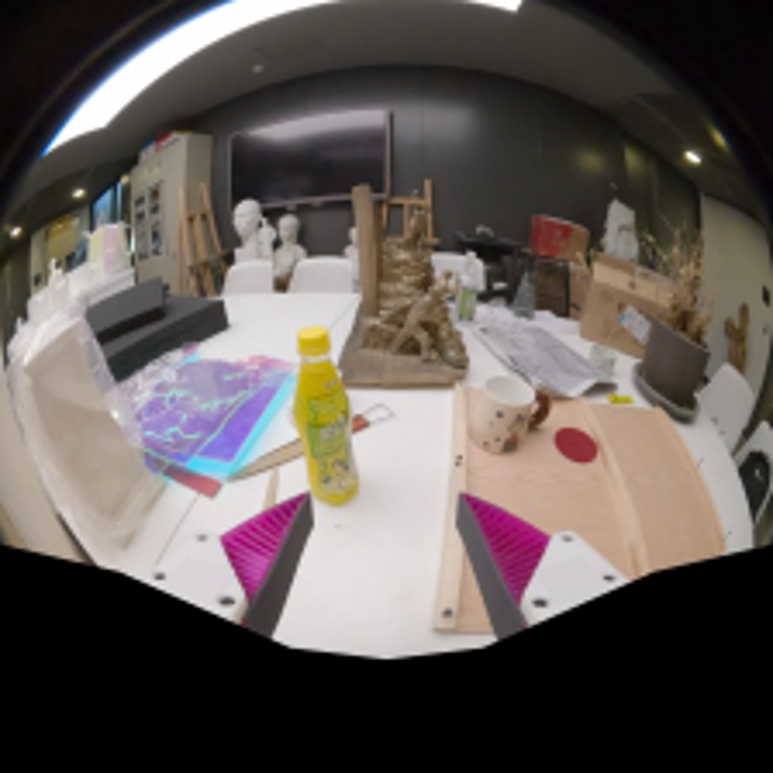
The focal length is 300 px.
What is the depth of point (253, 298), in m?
1.208
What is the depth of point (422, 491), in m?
0.387
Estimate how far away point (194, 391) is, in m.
0.514
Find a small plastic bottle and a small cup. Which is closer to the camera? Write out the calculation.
Small plastic bottle: at (322, 415), depth: about 29.3 cm
Small cup: at (505, 412), depth: about 40.4 cm
Depths: 29.3 < 40.4
Answer: small plastic bottle
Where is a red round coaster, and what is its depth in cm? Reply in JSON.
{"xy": [578, 446], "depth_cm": 44.3}
